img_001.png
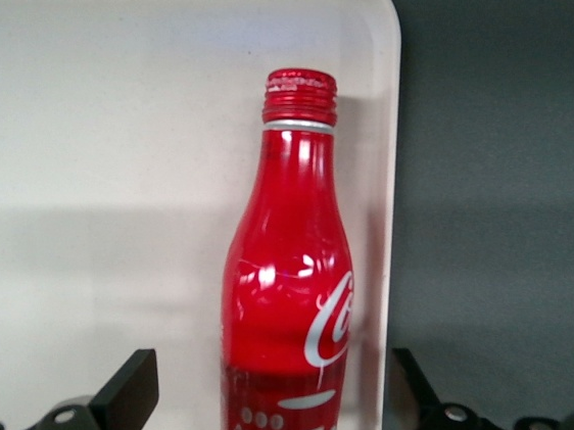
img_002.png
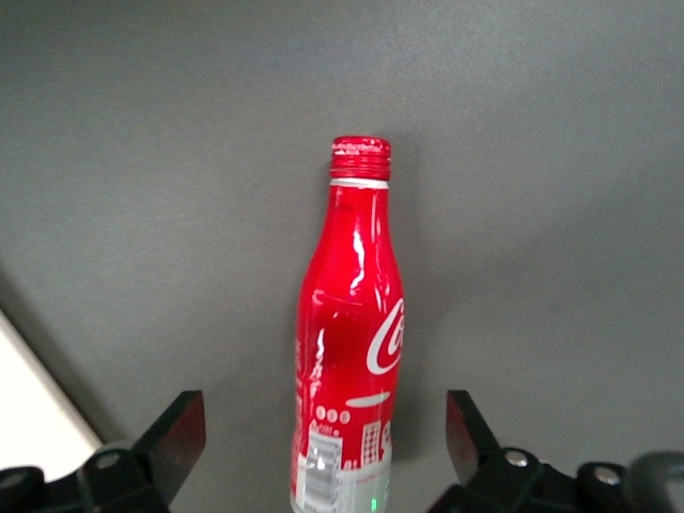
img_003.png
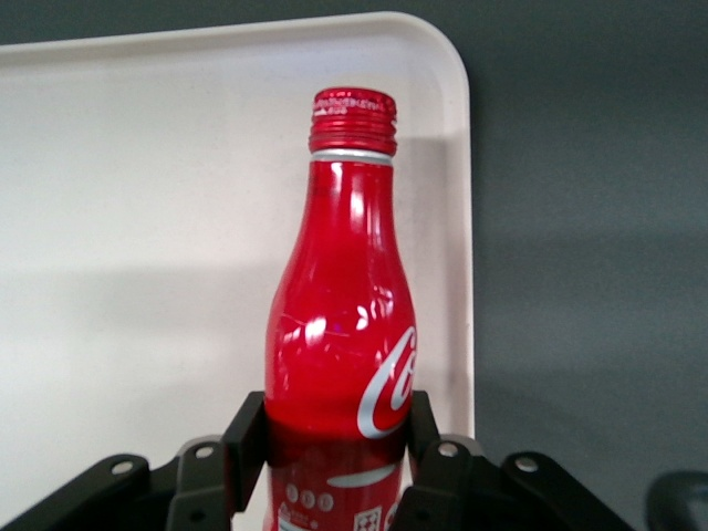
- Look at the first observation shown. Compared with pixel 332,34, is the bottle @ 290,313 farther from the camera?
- No
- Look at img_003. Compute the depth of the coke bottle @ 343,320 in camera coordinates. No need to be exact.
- 12 centimeters
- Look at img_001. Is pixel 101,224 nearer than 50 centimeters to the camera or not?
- Yes
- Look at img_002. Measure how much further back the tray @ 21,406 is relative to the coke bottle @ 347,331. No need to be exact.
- 5 centimeters
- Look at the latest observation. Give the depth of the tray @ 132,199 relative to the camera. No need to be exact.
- 21 centimeters
